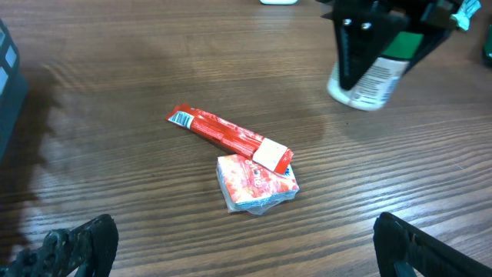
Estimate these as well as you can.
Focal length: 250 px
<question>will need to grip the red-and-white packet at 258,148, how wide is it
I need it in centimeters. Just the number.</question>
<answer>2.6</answer>
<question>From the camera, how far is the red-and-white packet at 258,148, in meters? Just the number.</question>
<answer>0.251</answer>
